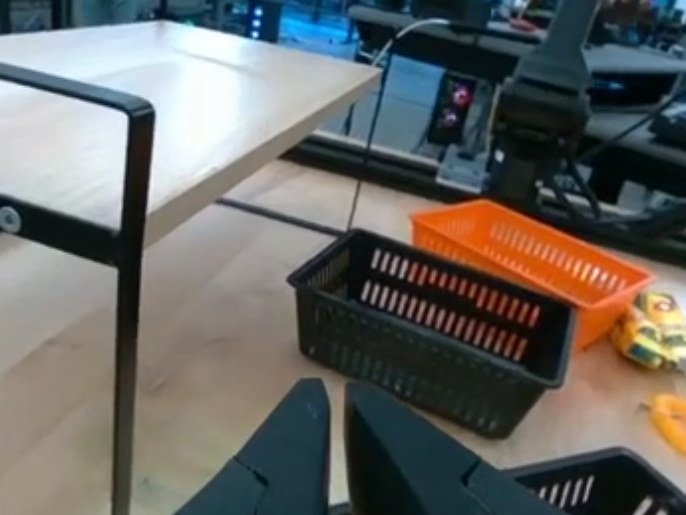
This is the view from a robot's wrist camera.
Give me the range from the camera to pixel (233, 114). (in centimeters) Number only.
31.3
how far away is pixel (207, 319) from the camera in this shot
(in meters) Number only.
0.416
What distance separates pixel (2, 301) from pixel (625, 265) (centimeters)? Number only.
44.5
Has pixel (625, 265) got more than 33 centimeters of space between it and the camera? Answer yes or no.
Yes
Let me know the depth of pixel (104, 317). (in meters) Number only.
0.391
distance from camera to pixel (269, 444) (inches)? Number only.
3.1
